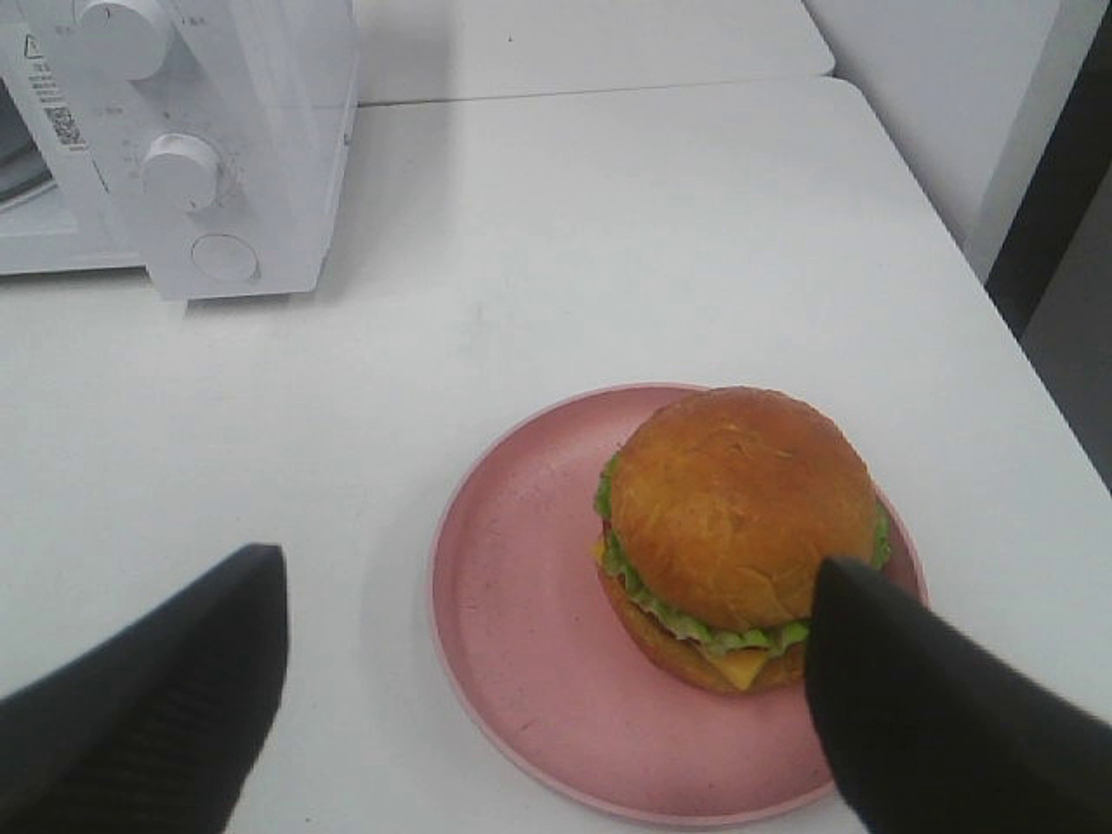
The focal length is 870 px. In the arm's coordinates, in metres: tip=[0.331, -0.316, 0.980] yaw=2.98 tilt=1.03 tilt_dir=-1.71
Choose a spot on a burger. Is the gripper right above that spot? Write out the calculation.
Burger: pixel (741, 532)
Spot straight below the gripper: below the image
Error right in the image: about 0.064 m
Error up in the image: about 0.099 m
Image right, in the arm's axes = (cos(yaw), sin(yaw)) = (cos(2.98), sin(2.98)) = (-0.987, 0.161)
Image up, in the arm's axes = (-sin(yaw), cos(yaw)) = (-0.161, -0.987)
Move = error right * image right + error up * image up = 0.064 * (-0.987, 0.161) + 0.099 * (-0.161, -0.987) = (-0.079, -0.087) m
New position = tip + move = (0.331, -0.316) + (-0.079, -0.087) = (0.252, -0.403) m
Distance to move = sqrt((-0.079)^2 + (-0.087)^2) = 0.118 m
Lined up (within 0.02 m)? 0.118 >= 0.02, so no
